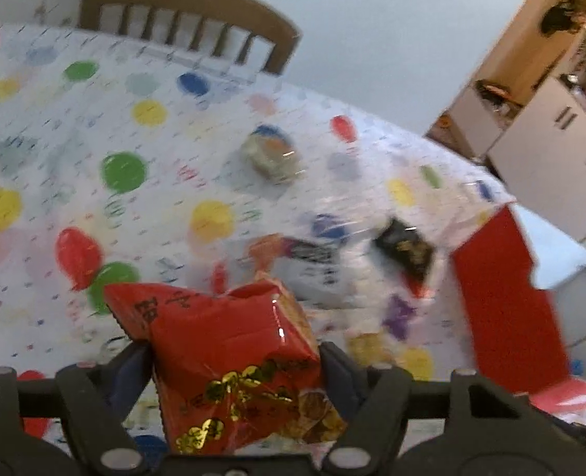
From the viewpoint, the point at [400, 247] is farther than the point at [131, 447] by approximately 33 centimetres.
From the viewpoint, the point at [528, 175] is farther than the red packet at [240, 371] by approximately 204 centimetres.
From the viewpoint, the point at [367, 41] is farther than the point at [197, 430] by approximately 100 centimetres.
